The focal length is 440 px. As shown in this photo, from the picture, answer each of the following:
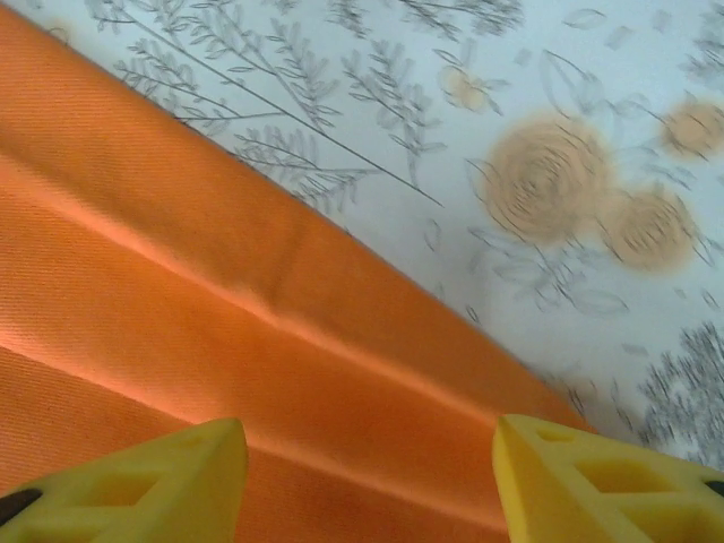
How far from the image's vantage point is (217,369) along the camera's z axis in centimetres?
15.0

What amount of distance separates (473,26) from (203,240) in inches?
4.66

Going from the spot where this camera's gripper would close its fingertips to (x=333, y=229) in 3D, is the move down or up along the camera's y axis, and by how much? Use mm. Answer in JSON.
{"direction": "up", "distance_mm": 50}

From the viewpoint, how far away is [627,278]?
0.16 metres

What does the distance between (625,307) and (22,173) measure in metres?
0.21

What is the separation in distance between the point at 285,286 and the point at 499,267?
7.6cm

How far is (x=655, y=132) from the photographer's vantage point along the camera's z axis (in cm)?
15.4

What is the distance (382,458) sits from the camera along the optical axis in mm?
145

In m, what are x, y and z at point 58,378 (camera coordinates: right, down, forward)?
(-0.108, 0.038, 0.154)

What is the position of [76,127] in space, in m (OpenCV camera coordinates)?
(-0.096, -0.048, 0.145)

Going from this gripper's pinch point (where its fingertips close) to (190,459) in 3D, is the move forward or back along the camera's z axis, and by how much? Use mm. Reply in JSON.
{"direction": "back", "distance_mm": 21}

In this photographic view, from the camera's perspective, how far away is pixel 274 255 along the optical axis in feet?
0.48

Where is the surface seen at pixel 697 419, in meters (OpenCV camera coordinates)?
(0.124, 0.055, 0.163)

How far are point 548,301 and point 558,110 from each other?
0.07 m

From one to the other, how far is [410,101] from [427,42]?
2.1 centimetres

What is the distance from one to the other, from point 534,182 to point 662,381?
0.09 meters

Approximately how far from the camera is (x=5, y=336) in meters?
0.14

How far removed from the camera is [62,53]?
0.15 meters

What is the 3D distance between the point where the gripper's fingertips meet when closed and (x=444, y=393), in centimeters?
5.7

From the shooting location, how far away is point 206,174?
146mm

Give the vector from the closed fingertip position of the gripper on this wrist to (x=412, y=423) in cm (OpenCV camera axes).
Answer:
(1.4, 1.5, 5.3)

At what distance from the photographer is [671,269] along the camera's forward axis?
6.24 inches
